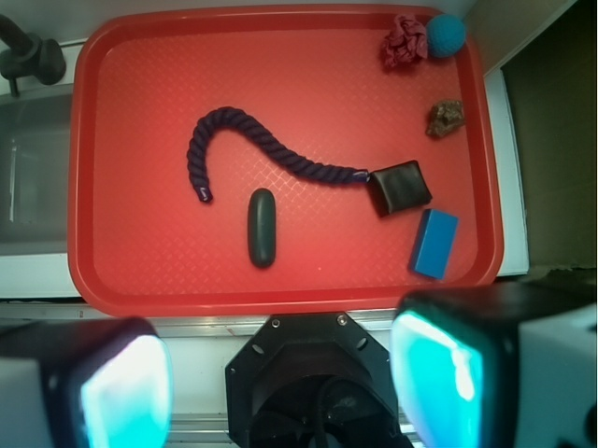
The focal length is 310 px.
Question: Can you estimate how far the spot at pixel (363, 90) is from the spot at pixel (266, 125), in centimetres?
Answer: 10.6

